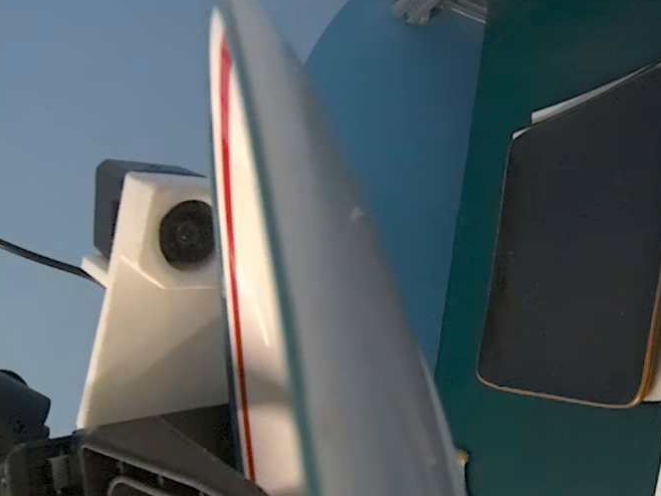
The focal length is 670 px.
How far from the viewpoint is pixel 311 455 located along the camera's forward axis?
0.257ft

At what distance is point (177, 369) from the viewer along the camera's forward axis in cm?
21.5

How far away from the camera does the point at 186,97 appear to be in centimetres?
75.5

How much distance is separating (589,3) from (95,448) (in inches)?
20.82

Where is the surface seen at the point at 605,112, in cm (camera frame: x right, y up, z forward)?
(19.4, 8.9, 45.4)

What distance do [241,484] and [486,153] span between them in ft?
1.94

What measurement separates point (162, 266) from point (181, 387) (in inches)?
1.40

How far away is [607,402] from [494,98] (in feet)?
1.32

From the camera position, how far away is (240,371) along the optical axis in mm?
183

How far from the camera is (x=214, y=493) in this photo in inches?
6.83

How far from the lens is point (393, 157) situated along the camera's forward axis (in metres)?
0.81

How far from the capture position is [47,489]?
0.21m

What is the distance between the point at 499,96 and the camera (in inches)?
27.84

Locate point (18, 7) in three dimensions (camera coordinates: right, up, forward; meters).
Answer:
(-0.280, 0.204, 0.722)

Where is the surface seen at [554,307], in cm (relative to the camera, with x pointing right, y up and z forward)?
(16.7, -4.0, 46.9)

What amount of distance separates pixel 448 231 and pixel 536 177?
30.0 centimetres

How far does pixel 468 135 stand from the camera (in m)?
0.84
